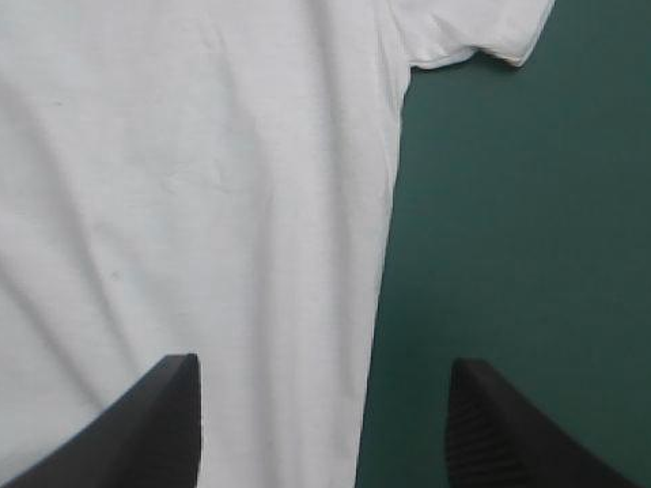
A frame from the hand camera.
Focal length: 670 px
From the point at (284,477), how far is the point at (451,337) (centimeters)?
10.4 cm
Estimate the distance between the camera and the point at (171,389). In centimeters, please.
10.2 cm
Where along the depth axis is the point at (245,472), counting from the camera (centimeters)?
32.9 cm
